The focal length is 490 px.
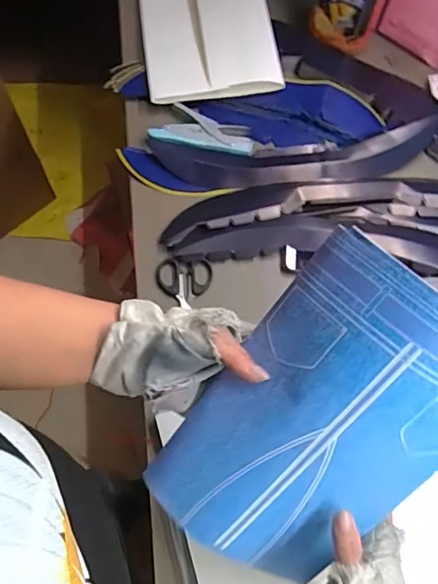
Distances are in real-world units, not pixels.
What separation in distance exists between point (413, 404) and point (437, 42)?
0.70m

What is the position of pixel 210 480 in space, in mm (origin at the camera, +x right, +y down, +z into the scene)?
(-7, 160, 399)

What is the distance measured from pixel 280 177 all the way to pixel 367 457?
455mm

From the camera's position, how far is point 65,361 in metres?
0.37

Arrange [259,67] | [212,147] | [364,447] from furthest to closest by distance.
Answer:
[259,67], [212,147], [364,447]

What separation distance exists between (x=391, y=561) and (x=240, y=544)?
0.419 feet

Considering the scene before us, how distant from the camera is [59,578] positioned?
0.649ft

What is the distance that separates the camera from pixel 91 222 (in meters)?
1.60

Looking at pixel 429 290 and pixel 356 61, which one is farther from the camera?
pixel 356 61

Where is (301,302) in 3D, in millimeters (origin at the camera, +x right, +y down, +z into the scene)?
(61, 10, 367)

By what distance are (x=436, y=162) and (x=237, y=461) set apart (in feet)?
1.96

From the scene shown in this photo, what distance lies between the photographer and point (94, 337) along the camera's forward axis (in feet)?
1.26

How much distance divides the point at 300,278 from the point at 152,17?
807 millimetres

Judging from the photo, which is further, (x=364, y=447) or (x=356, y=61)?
(x=356, y=61)

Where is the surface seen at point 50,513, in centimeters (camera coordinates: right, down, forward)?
(-7.6, 10.1, 21.0)

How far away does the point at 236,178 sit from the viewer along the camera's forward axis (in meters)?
0.72

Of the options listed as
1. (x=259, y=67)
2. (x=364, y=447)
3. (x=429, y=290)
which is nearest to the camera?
(x=429, y=290)

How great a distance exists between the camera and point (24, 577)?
0.18 meters

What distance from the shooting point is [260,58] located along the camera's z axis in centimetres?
108.7

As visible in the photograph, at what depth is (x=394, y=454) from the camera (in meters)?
0.38

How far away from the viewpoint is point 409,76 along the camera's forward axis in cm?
84.8

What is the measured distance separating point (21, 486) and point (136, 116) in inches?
26.67

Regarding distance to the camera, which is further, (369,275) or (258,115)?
(258,115)
